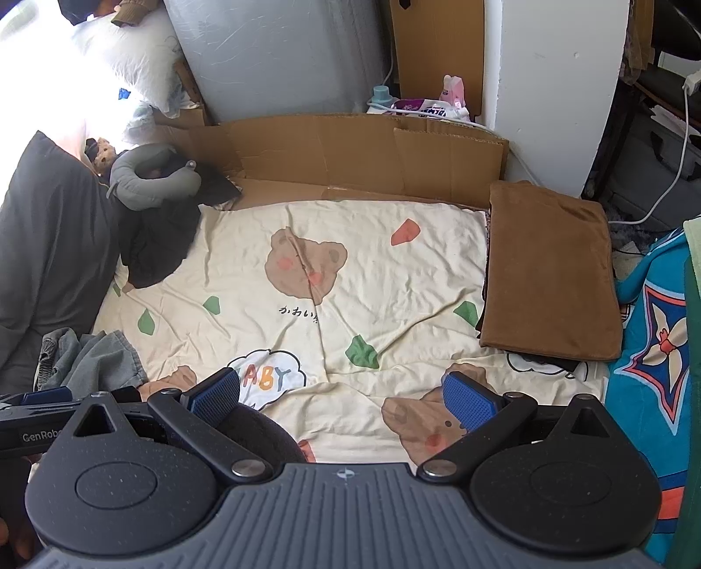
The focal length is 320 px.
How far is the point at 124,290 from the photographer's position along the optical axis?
30.21 inches

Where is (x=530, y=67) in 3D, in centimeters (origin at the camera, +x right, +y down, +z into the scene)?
(32.2, -40.1, 40.4)

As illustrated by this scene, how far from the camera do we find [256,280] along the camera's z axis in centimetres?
70.9

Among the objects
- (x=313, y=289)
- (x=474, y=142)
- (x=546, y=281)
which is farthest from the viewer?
(x=313, y=289)

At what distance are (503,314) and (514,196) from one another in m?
0.237

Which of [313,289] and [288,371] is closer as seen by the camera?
[288,371]

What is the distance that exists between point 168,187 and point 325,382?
0.667 m

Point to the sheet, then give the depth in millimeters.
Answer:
(394, 280), 649 millimeters

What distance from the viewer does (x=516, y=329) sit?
0.478 metres

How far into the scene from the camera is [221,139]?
0.837 meters

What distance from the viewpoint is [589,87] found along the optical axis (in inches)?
14.84

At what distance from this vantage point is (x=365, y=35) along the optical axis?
63.0cm

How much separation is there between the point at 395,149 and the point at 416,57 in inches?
13.78

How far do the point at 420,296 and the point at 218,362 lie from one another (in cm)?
42.4

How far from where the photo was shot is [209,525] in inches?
1.53

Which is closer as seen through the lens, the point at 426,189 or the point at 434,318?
the point at 434,318

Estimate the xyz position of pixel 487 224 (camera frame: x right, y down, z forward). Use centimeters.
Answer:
(30.3, -15.2, 65.5)

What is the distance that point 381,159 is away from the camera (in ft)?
2.364
